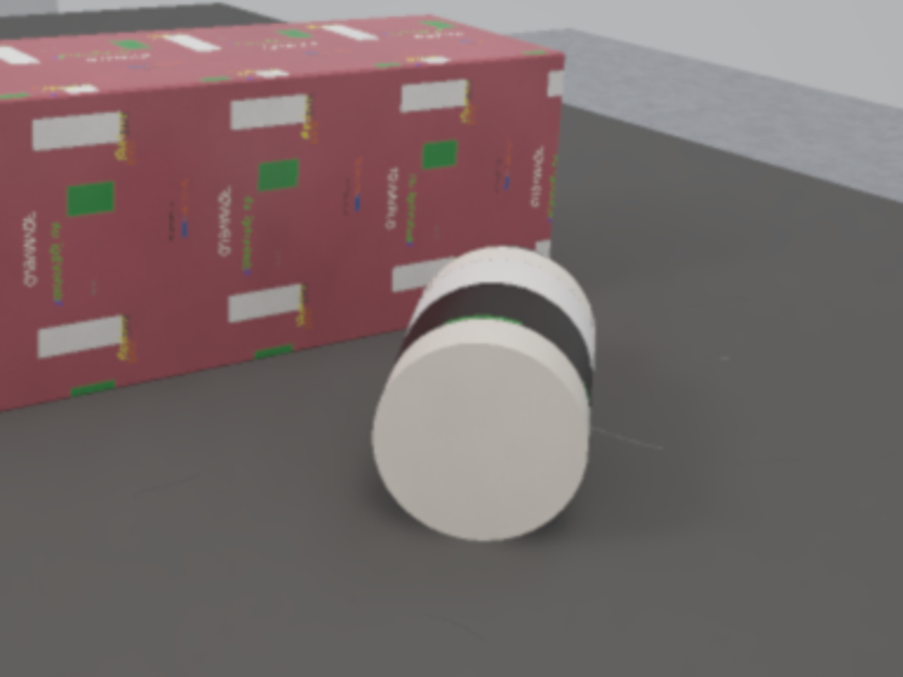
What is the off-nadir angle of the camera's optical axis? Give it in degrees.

69°

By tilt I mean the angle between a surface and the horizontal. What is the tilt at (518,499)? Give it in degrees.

90°

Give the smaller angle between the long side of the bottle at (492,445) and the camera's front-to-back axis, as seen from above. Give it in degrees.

5°

